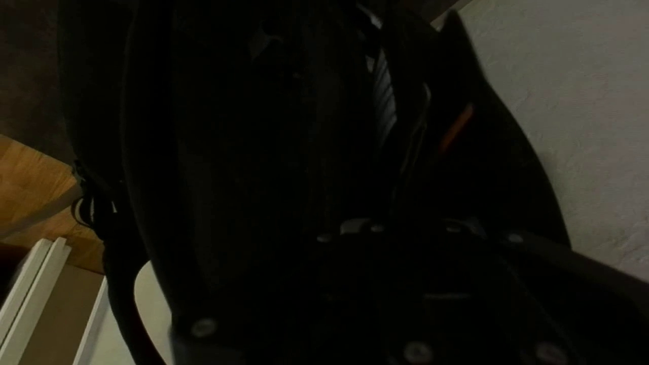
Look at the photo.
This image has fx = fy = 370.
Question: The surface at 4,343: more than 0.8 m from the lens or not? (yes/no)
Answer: Yes

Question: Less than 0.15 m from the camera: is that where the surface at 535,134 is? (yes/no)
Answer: No

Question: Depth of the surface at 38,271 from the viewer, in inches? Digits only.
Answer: 74.7

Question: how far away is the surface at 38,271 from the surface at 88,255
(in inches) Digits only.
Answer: 8.9

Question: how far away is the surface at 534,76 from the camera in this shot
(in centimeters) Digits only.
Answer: 30.9

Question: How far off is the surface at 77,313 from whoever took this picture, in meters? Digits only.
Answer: 1.976

